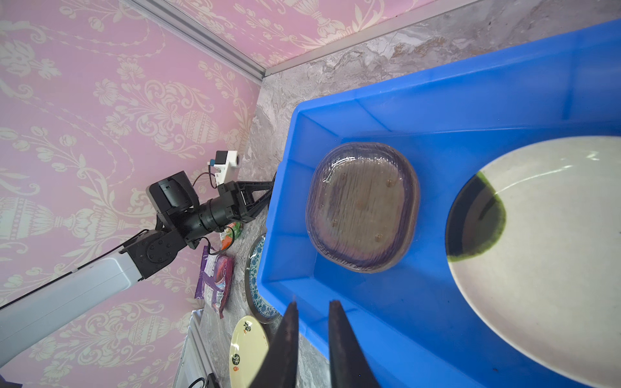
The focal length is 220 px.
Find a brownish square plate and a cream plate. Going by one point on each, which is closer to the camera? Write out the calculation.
Brownish square plate: at (363, 204), depth ≈ 28.0 cm
Cream plate: at (554, 252), depth ≈ 16.4 cm
Compare the depths: 16.4 < 28.0
Closer to the camera: cream plate
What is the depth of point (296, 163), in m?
0.30
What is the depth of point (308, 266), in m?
0.34
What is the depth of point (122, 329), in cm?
57.9
